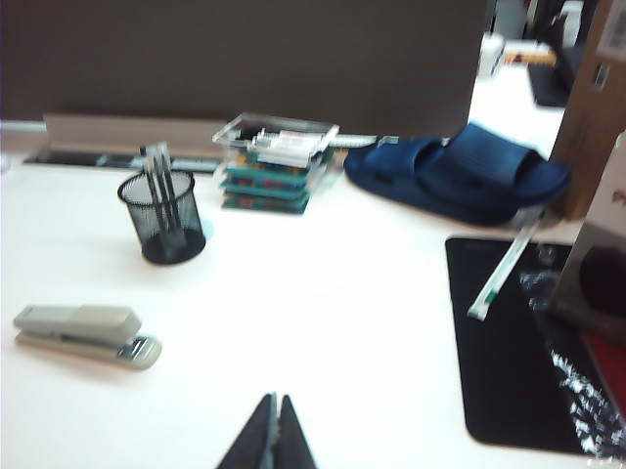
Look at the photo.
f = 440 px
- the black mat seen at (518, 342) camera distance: 45 centimetres
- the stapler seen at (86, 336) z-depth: 47 centimetres
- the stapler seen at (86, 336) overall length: 15 centimetres
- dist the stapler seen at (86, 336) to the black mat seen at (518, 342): 44 centimetres
